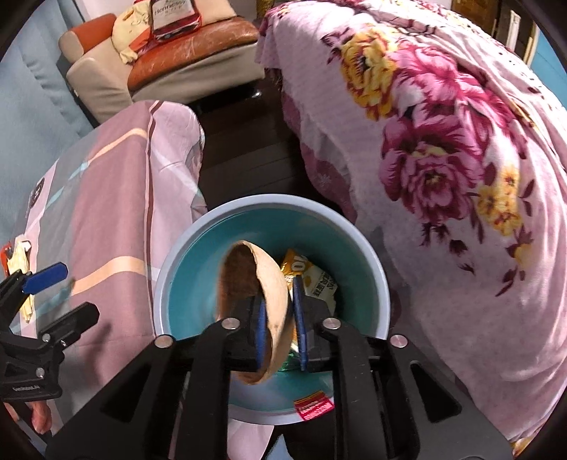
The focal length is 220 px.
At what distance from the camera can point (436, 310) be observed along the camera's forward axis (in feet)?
0.527

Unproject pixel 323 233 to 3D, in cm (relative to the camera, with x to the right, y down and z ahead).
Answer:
(4.8, 0.6, 24.1)

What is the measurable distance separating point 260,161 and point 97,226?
2.443 feet

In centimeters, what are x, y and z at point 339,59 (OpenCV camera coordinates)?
(7.7, -22.0, 21.3)

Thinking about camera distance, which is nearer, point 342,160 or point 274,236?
point 274,236

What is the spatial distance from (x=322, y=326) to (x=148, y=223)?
0.226m

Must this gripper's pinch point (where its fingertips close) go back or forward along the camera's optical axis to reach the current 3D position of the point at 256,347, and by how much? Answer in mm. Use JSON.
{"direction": "back", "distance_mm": 61}

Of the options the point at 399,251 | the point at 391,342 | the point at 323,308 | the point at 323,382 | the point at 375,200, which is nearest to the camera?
the point at 391,342

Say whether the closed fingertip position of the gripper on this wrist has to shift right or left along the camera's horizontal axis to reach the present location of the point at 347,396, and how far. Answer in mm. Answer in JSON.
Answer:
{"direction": "right", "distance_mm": 17}

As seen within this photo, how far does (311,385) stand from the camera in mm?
196

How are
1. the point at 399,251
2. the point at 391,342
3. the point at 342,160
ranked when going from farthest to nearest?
the point at 342,160 → the point at 399,251 → the point at 391,342

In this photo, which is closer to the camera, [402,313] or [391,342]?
[391,342]

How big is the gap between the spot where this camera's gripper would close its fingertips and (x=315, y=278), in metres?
0.174

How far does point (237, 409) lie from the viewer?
5.82 inches

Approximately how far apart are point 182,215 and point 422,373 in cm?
36.4

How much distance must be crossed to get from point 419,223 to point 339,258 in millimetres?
102

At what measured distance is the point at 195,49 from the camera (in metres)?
0.654

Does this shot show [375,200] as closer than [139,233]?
No

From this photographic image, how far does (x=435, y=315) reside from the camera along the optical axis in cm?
15.9

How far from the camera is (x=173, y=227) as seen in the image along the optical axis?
283mm

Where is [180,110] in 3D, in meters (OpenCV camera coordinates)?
(-0.222, -0.262, 0.396)

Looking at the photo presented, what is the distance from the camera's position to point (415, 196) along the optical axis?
0.613 feet

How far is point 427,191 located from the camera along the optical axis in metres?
0.167

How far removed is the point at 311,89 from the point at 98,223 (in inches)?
14.43

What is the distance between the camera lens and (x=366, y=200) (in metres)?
0.268

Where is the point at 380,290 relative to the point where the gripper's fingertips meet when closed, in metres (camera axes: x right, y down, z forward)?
(0.090, 0.020, 0.049)

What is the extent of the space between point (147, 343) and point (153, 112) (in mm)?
376
